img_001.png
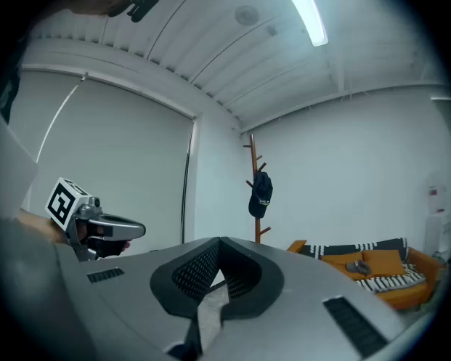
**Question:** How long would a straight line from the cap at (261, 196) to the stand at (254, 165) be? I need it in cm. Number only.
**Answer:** 22.0

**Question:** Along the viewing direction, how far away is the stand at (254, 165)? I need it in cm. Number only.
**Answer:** 72.2

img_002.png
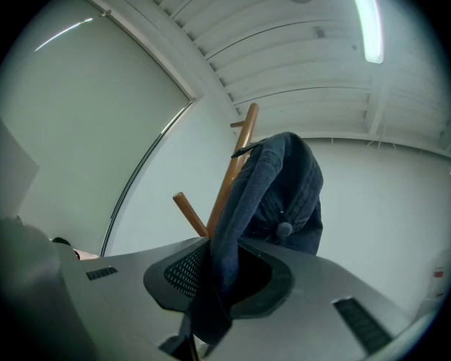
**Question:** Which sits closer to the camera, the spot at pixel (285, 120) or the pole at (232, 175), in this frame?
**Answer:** pole at (232, 175)

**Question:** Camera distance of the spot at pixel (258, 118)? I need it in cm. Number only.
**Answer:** 146.2

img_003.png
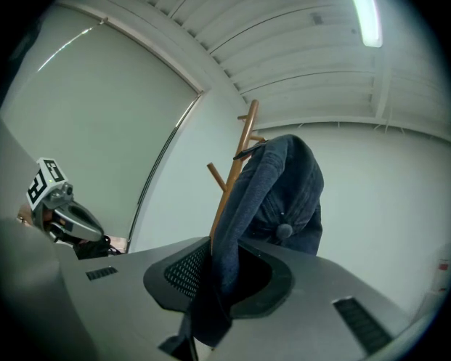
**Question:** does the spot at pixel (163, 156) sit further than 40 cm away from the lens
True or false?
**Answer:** True

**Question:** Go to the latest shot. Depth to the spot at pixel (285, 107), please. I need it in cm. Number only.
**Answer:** 131.6

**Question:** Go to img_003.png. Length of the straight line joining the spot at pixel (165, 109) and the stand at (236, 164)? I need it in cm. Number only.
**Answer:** 118.6

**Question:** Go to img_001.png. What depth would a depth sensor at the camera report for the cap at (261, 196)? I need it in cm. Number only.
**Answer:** 62.2

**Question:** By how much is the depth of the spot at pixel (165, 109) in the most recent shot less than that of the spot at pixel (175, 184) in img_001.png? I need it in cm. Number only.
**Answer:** 33.7

